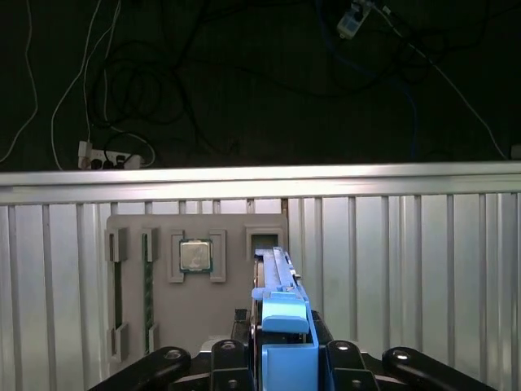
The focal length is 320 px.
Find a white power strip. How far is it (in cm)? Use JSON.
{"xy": [87, 155], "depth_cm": 115.6}
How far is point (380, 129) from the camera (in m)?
1.221
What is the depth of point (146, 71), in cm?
120.0
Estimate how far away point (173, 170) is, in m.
0.375
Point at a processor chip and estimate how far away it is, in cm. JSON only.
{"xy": [196, 252], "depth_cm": 35.7}
